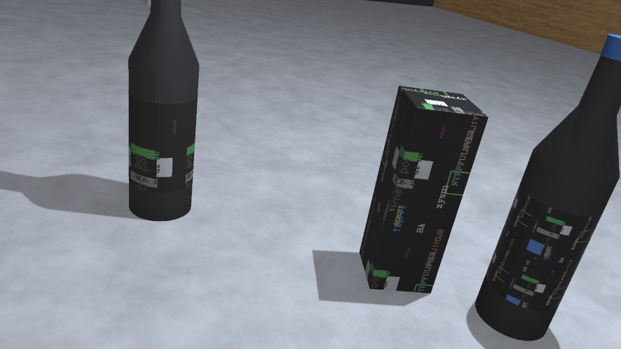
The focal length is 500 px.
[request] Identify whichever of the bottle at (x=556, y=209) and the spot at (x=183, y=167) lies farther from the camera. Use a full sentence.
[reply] Between the spot at (x=183, y=167) and the bottle at (x=556, y=209), the one that lies farther from the camera is the spot at (x=183, y=167).
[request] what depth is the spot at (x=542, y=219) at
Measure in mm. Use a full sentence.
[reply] From the viewpoint of this photo, the spot at (x=542, y=219) is 460 millimeters away.
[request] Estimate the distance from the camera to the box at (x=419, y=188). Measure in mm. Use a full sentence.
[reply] From the viewpoint of this photo, the box at (x=419, y=188) is 496 millimeters away.
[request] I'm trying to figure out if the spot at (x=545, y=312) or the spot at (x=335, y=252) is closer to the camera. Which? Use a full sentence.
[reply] Between the spot at (x=545, y=312) and the spot at (x=335, y=252), the one closer to the camera is the spot at (x=545, y=312).
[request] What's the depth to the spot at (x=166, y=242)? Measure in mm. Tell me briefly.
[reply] The spot at (x=166, y=242) sits 569 millimeters from the camera.
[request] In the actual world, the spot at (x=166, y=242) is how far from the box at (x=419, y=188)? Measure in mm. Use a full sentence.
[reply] In the real scene, the spot at (x=166, y=242) and the box at (x=419, y=188) are separated by 289 millimeters, point to point.
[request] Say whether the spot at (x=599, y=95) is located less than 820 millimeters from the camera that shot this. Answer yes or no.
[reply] yes
